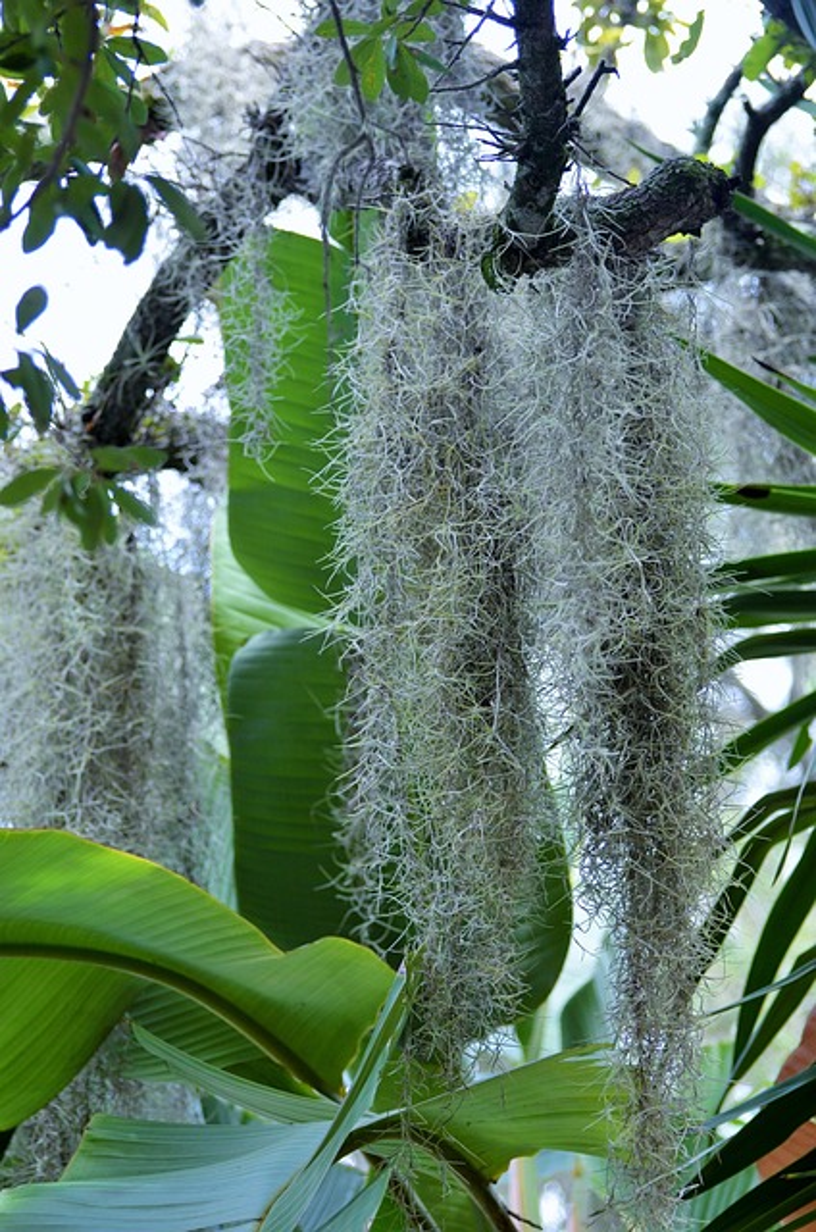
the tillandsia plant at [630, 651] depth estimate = 2.16 m.
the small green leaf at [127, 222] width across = 0.03 m.
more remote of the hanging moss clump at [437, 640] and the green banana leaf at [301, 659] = The green banana leaf.
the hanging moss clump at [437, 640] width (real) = 0.17 m.
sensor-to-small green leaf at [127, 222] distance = 1.94 m.
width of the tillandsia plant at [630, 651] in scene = 0.16 m.
